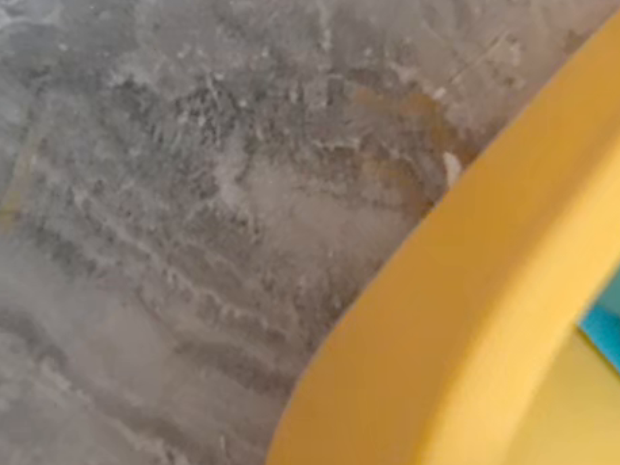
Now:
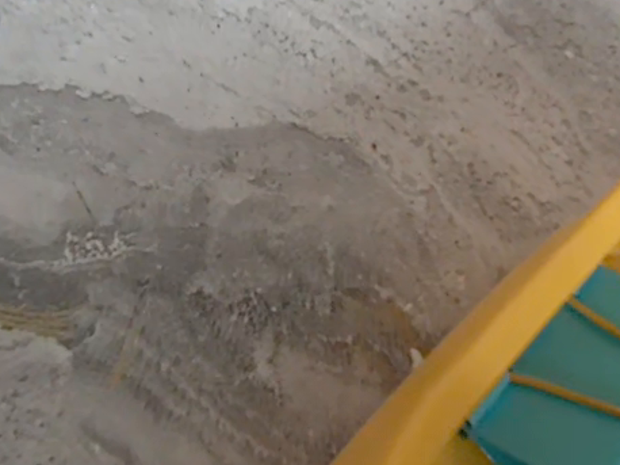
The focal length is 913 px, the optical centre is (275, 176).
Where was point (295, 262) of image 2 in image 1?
[274, 32]
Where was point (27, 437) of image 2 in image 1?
out of view
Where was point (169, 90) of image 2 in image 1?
out of view
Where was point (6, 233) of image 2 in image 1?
out of view
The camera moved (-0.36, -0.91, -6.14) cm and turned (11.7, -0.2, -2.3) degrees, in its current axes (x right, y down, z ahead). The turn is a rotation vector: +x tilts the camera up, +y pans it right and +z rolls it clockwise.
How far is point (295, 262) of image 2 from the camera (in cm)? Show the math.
Match in image 1: (274, 32)
Lens distortion: small, but non-square pixels can throw off triangulation
Depth ≈ 18.8 cm
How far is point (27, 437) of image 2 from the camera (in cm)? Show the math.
Match in image 1: out of view, so can't triangulate
Depth ≈ 16.4 cm
